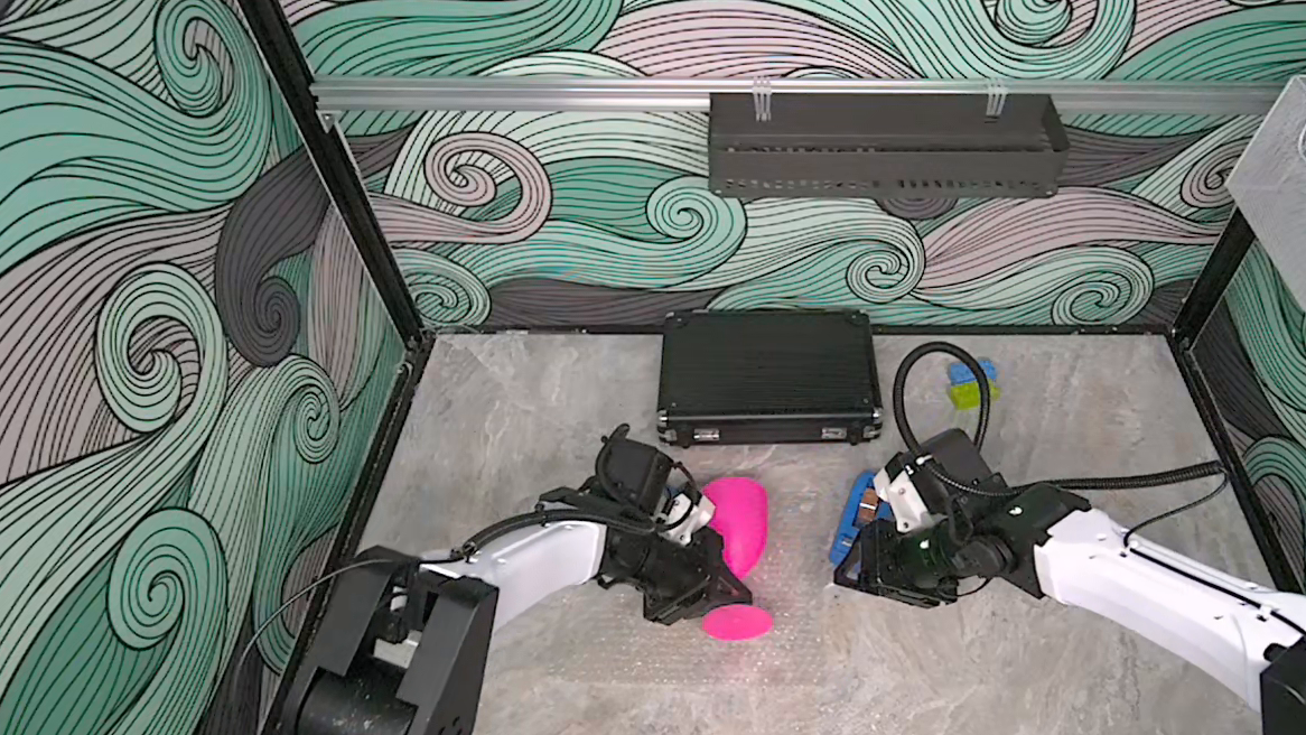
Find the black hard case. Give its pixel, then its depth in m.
(711, 389), 1.107 m
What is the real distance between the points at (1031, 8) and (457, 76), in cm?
67.3
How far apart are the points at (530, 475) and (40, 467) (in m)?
0.505
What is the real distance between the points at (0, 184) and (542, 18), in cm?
52.6
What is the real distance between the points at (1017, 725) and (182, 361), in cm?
92.0
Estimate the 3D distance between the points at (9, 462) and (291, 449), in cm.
36.8
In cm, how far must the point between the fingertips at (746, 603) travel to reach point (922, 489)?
27.4
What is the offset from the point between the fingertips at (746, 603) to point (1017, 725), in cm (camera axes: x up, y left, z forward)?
-12.2, -28.7, -2.7
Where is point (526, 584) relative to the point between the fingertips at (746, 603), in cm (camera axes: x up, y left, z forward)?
9.3, 14.8, -31.2
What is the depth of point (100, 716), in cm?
69.8
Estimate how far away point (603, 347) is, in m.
1.225
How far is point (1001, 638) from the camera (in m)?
0.926
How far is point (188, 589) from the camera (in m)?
0.804
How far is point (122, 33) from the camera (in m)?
0.721
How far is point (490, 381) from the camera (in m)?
1.183
